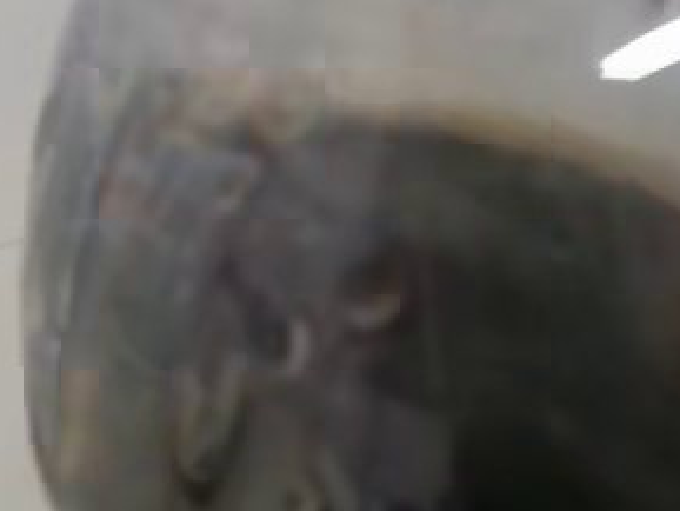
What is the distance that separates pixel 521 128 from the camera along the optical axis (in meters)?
0.166

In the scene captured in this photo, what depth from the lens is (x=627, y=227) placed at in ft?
0.480

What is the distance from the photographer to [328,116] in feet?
0.536

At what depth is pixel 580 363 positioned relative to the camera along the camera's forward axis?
11.6 cm

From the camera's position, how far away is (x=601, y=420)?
0.349 ft

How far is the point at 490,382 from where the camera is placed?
10.9 cm

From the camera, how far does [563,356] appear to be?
0.117 metres

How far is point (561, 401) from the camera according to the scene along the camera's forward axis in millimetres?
108
